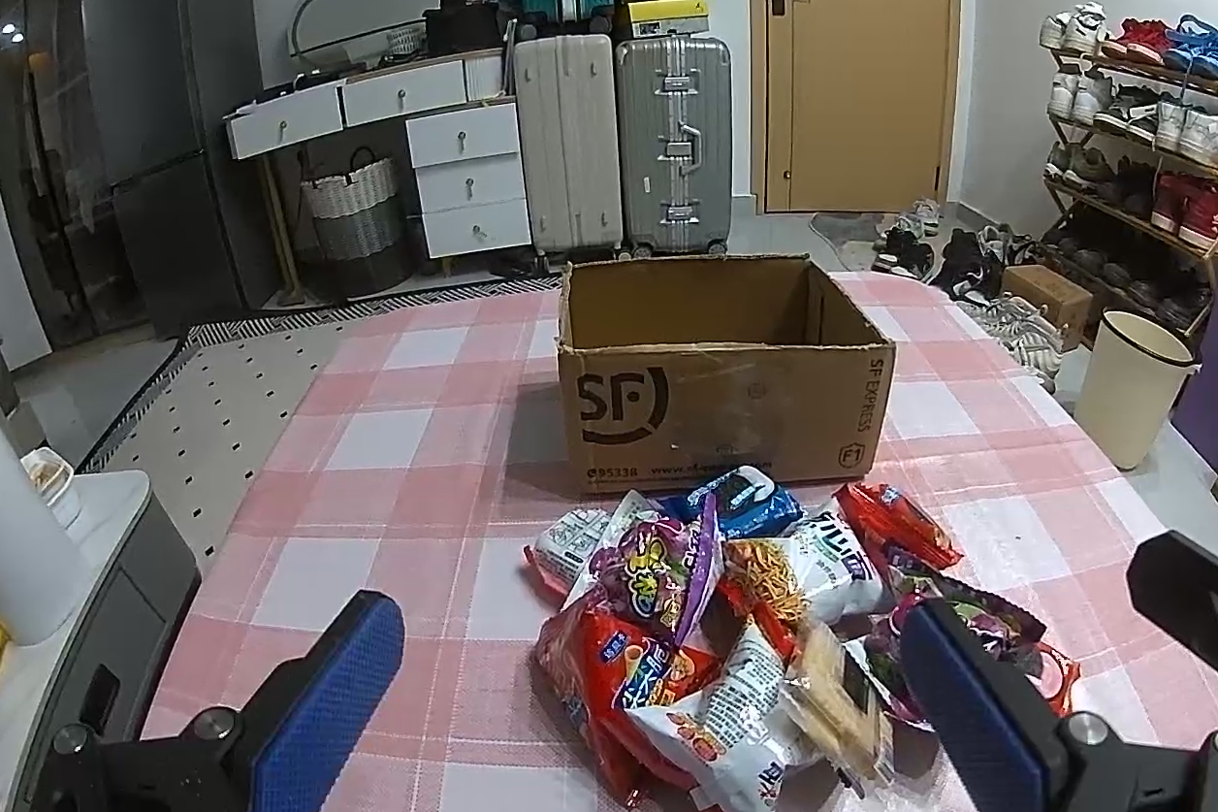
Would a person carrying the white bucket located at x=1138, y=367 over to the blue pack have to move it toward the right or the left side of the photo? left
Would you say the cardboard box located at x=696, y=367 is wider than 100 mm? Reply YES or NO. YES.
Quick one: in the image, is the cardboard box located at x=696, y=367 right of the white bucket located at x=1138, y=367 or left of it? left
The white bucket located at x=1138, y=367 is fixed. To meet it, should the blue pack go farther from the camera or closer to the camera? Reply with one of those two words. farther
